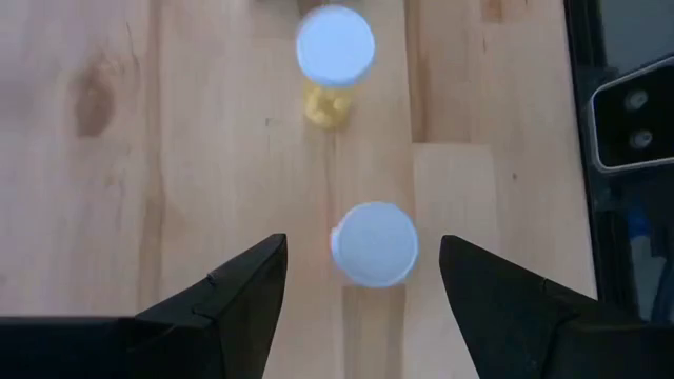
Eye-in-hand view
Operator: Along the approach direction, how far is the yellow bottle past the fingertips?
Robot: about 26 mm
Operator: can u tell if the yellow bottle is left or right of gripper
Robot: left
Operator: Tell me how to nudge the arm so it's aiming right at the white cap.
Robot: 1 mm right, then 4 mm up
